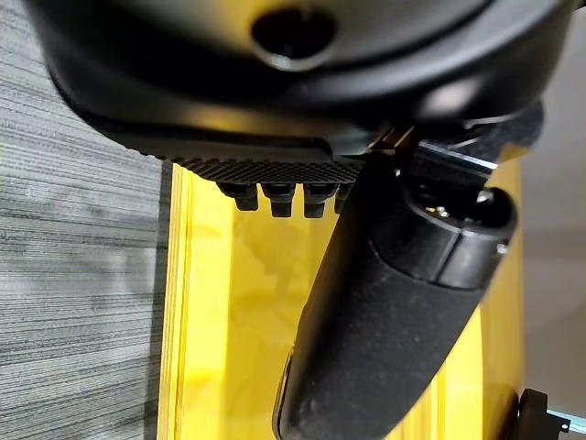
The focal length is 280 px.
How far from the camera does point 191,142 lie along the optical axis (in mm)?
64

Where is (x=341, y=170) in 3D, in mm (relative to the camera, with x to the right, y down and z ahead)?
(11, -18, 84)

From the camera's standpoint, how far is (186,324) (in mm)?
450

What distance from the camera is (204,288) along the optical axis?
18.26 inches

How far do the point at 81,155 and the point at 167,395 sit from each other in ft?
1.465

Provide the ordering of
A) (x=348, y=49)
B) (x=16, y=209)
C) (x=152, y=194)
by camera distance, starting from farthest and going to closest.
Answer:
1. (x=152, y=194)
2. (x=16, y=209)
3. (x=348, y=49)

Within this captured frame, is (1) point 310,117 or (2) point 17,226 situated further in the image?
(2) point 17,226

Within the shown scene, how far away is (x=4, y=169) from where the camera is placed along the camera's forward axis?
0.434 meters

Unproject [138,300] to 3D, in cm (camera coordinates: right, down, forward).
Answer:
(-33.6, 13.7, 56.0)

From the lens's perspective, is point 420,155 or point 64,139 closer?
point 420,155

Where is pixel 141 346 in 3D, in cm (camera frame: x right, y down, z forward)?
(-33.0, 23.1, 55.9)

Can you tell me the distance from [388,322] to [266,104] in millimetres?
64

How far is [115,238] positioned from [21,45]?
36.0 centimetres

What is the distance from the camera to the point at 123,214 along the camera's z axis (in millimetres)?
545

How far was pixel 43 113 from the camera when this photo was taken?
473mm

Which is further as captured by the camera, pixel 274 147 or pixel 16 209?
pixel 16 209

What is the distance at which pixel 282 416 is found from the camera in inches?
4.25

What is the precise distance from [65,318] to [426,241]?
62.5 cm

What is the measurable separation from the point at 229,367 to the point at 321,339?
0.461 meters

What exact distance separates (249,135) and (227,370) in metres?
0.506

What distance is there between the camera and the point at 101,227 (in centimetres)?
52.0

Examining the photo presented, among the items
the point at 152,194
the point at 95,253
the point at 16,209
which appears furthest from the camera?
the point at 152,194

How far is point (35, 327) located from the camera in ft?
1.476
